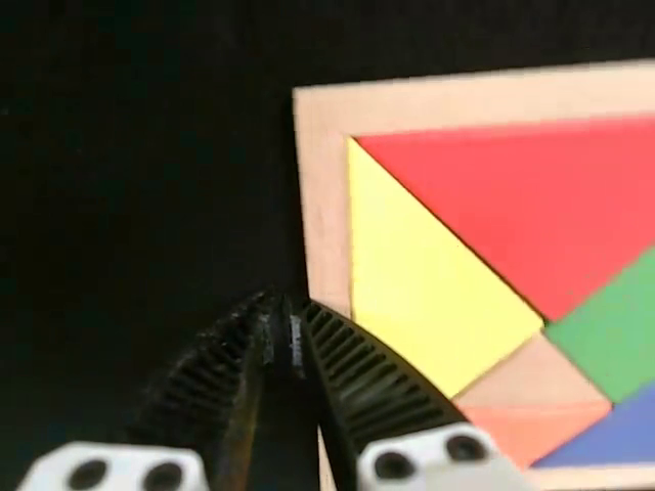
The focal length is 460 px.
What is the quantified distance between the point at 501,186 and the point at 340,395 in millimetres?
64

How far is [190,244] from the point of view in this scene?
0.385 ft

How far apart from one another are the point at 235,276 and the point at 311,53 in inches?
2.27

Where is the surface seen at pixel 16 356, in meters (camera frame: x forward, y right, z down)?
(0.126, -0.083, 0.032)

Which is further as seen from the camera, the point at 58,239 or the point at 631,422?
the point at 631,422

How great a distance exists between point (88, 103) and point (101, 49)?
0.012 metres

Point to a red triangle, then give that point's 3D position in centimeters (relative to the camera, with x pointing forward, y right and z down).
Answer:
(522, 205), at (11.7, 5.0, -0.8)

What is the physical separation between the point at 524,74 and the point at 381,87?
33 mm

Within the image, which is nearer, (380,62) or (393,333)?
(380,62)

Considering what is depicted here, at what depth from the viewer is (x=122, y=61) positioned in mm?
100

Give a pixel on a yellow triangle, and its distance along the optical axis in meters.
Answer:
[420,276], 0.120 meters

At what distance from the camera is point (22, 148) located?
106mm

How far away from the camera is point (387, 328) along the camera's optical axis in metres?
0.125

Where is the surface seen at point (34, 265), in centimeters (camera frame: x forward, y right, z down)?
(11.7, -7.2, 0.7)

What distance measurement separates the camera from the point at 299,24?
0.327 ft

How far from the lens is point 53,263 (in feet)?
0.383

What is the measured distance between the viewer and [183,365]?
3.83 inches

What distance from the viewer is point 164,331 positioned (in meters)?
0.126

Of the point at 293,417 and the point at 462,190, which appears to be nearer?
the point at 462,190
